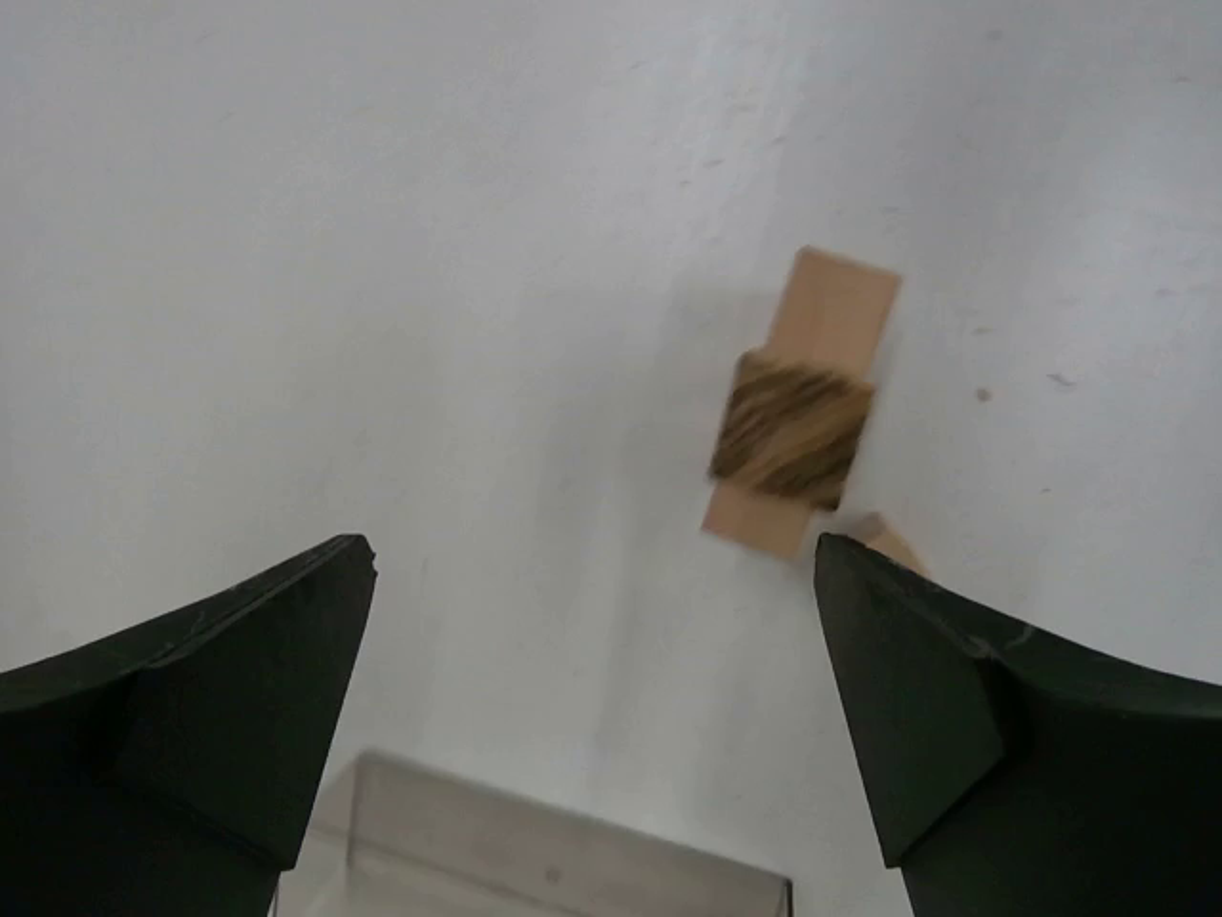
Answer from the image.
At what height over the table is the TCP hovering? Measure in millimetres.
176
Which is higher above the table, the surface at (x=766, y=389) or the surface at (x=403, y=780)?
surface at (x=766, y=389)
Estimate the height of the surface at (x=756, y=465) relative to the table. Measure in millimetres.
146
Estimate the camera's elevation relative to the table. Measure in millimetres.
315
